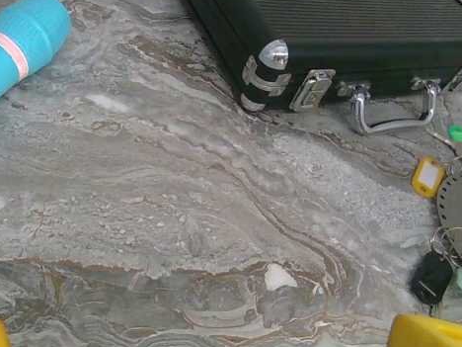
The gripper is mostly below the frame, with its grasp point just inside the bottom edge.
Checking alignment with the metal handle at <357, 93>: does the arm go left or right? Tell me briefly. Right, that's it.
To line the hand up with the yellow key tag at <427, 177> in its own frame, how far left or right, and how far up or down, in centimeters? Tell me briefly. Move 20.2 centimetres to the right and 6.0 centimetres down.
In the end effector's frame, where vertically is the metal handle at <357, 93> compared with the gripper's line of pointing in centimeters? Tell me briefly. You need 0.6 centimetres up.
